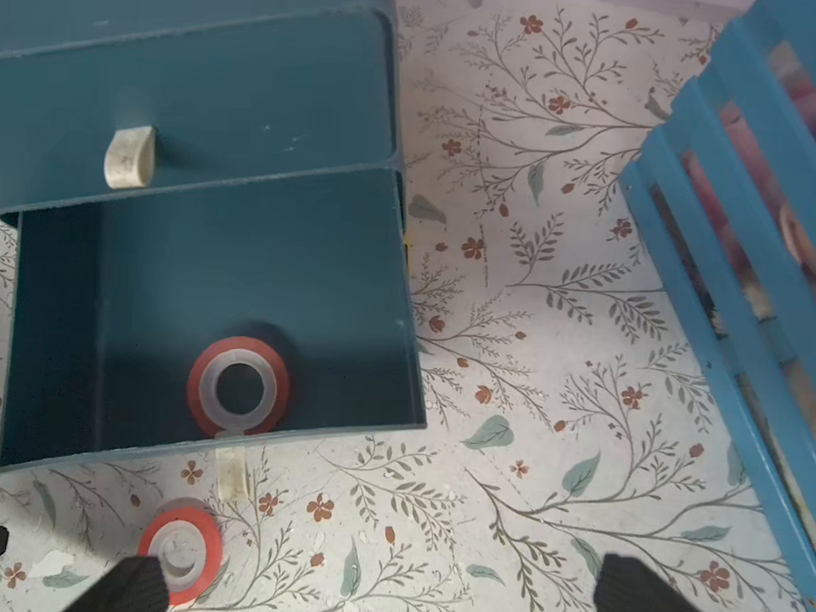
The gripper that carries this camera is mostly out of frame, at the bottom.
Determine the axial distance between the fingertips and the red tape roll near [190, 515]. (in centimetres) 16.7 centimetres
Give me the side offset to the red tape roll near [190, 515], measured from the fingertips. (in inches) left: 5.1 inches
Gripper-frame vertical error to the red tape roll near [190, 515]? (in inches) down: 6.5 inches
